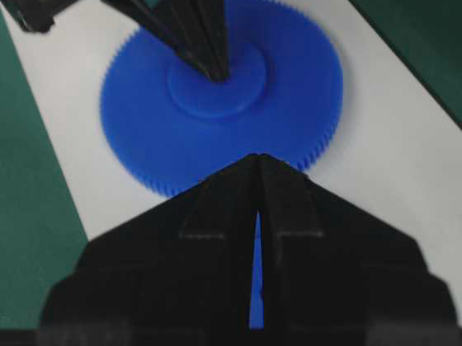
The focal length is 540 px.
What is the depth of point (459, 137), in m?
0.323
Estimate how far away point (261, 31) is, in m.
0.357
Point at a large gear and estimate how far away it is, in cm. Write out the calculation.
Location: (176, 125)
Edges: (101, 114), (341, 68)
Span in pixels = sqrt((341 - 101)**2 + (114 - 68)**2) = 244 px
Physical span ~ 15.4 cm
Distance = focal length * physical span / span in pixels = 540 * 15.4 / 244 = 34.1 cm
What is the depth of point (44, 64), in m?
0.389
